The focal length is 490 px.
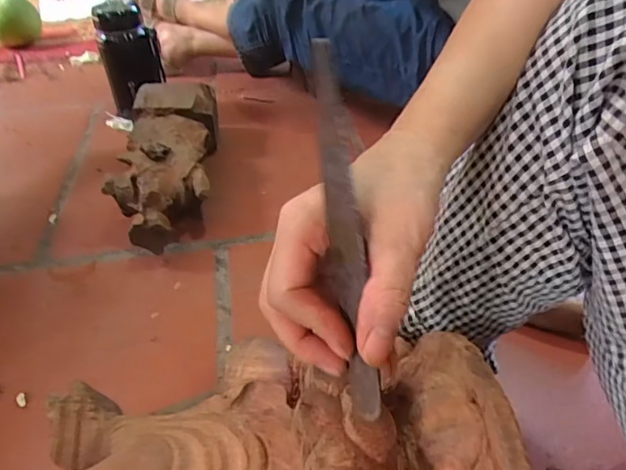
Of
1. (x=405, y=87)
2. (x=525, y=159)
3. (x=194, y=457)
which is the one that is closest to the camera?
(x=194, y=457)

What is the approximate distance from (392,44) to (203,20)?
51.5cm

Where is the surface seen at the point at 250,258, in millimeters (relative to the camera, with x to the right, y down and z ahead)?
(-87, 32, 682)

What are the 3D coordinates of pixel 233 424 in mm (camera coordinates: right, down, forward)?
(-44, 105, 271)

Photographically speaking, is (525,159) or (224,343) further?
(224,343)

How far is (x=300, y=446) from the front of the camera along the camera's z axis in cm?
25.2

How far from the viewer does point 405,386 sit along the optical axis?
1.055 feet

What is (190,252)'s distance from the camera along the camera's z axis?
698mm

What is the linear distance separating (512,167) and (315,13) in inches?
23.82

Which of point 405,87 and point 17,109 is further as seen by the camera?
point 17,109

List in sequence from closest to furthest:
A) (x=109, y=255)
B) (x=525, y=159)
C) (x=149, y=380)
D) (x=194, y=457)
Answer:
(x=194, y=457), (x=525, y=159), (x=149, y=380), (x=109, y=255)

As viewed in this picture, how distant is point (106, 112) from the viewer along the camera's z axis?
98.5 centimetres

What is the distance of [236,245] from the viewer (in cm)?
70.4

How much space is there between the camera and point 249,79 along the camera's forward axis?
1066 millimetres

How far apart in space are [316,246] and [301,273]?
15mm

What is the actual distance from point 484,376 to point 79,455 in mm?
238

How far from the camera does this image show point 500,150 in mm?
296

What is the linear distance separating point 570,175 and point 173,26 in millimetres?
1060

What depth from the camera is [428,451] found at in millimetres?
268

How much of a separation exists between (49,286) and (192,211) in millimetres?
219

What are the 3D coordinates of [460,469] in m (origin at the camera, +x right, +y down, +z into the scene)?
(0.077, 0.122, 0.255)

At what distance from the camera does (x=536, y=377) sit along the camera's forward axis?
526 millimetres

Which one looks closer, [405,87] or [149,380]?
[149,380]
